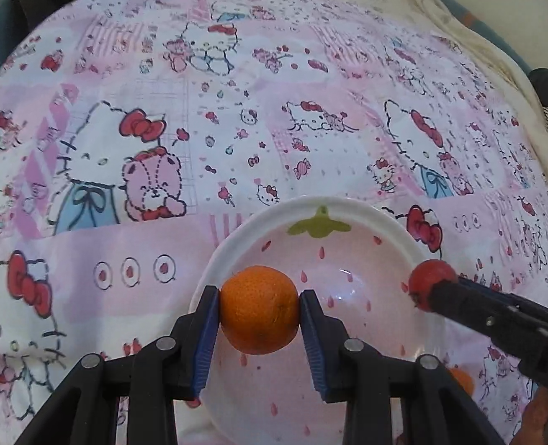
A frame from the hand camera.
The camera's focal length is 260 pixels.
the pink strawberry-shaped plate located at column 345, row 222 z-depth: 195 millimetres
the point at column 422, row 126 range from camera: 275 millimetres
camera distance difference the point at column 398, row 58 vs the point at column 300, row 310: 239 millimetres
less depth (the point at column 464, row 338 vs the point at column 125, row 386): The point at column 125, row 386
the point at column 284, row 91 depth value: 249 millimetres
